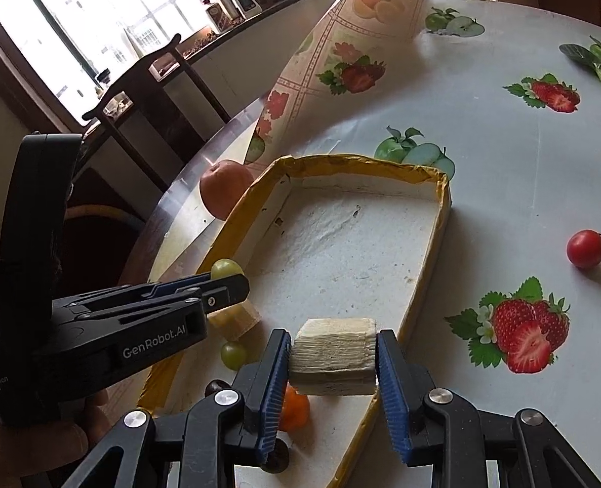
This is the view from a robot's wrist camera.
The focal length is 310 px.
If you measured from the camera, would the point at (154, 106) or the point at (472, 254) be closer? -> the point at (472, 254)
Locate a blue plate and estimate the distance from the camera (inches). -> no blue plate in view
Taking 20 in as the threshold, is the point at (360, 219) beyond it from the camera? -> no
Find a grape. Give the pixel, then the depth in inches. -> (226, 269), 8.6 in
